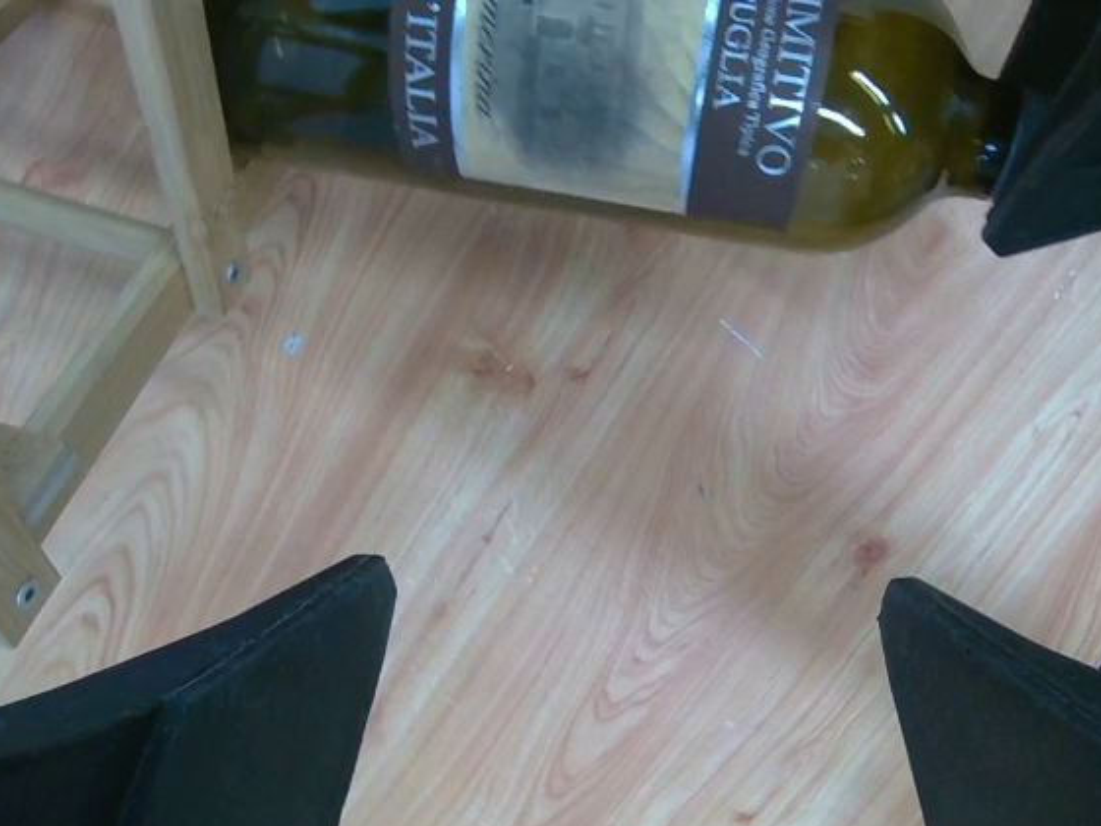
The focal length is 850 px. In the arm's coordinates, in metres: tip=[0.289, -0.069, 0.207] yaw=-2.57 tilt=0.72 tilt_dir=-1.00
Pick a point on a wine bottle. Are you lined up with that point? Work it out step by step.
Wine bottle: pixel (765, 118)
Where the gripper would land, going straight down: (642, 450)
Gap right in the picture ≈ 0.027 m
Gap up in the picture ≈ 0.094 m
Picture right, in the arm's axes = (cos(yaw), sin(yaw)) = (cos(-2.57), sin(-2.57)) = (-0.841, -0.541)
Picture up, in the arm's axes = (-sin(yaw), cos(yaw)) = (0.541, -0.841)
Move = gap right × picture right + gap up × picture up = 0.027 × (-0.841, -0.541) + 0.094 × (0.541, -0.841) = (0.028, -0.094) m
Target = tip + move = (0.289, -0.069) + (0.028, -0.094) = (0.317, -0.163) m
Distance to move = √(0.028² + (-0.094)²) = 0.098 m
Lined up (within 0.02 m)? 0.098 ≥ 0.02, so no
